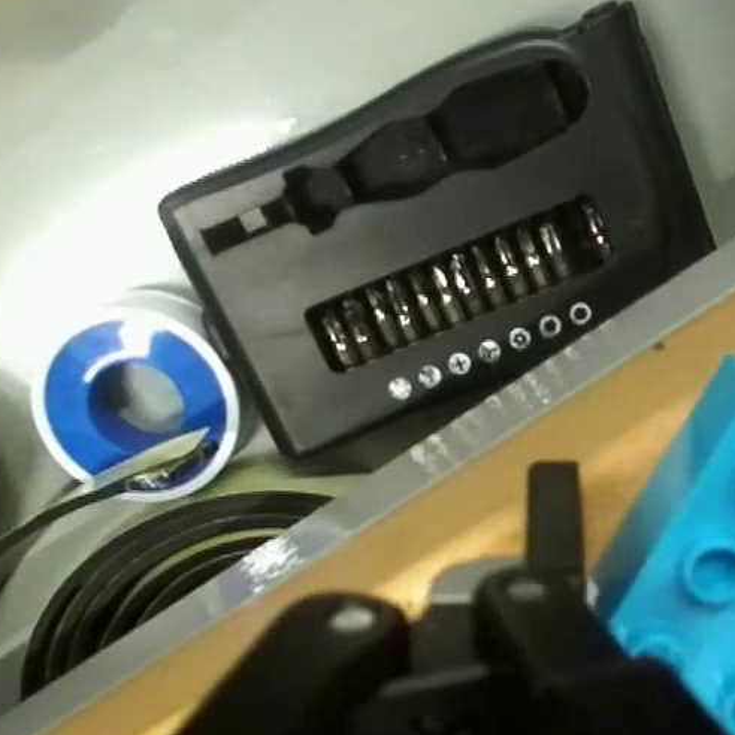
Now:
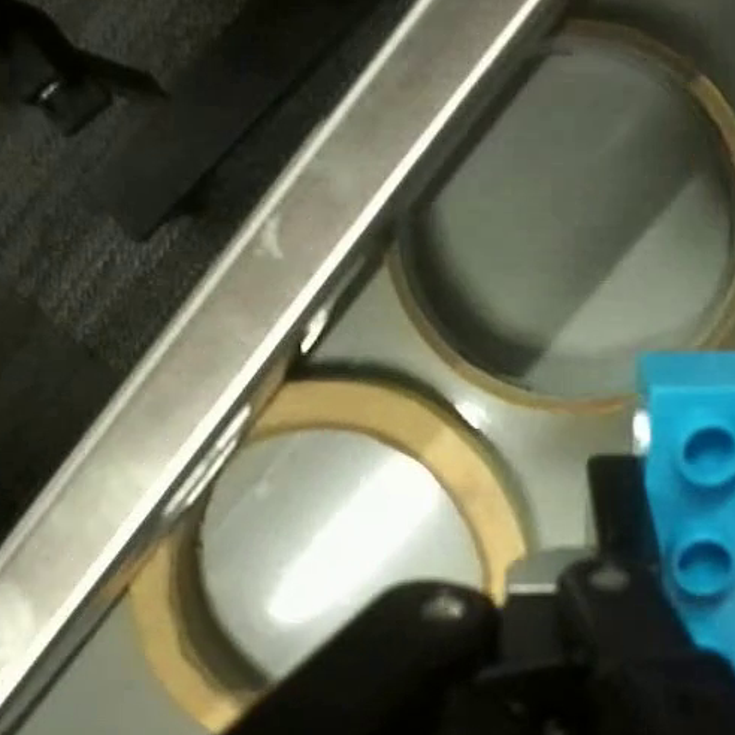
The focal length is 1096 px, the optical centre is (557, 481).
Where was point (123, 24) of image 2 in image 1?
out of view
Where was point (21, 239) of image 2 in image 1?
out of view
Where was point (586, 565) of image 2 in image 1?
on the gripper
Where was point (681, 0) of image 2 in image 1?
out of view
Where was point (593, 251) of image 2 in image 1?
out of view
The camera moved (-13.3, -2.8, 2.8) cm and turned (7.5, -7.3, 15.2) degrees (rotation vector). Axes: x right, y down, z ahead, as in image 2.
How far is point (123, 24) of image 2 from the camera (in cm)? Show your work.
Same point in image 1: out of view, so can't triangulate
Depth ≈ 106.3 cm
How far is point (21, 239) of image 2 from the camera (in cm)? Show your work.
Same point in image 1: out of view, so can't triangulate
Depth ≈ 111.0 cm
